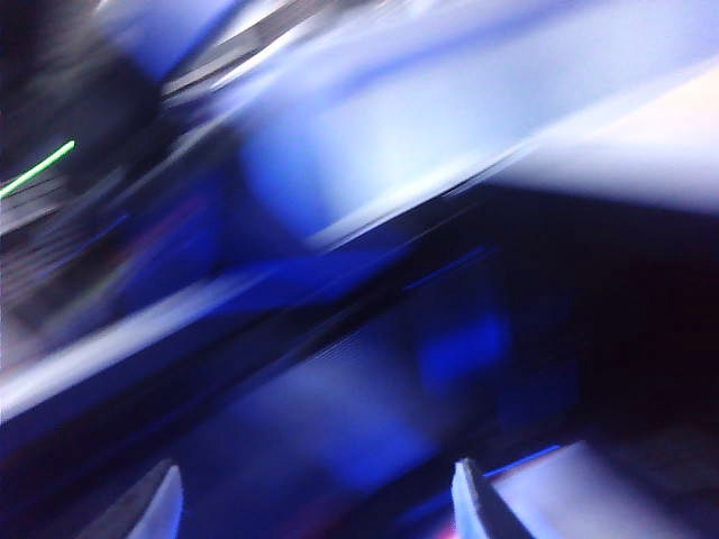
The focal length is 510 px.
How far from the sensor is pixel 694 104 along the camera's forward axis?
0.285 meters

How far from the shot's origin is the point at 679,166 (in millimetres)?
232

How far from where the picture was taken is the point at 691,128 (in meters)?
0.261

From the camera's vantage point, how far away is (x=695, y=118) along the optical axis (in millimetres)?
270

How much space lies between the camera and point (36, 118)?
0.186m

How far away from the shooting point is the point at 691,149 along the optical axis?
242 millimetres
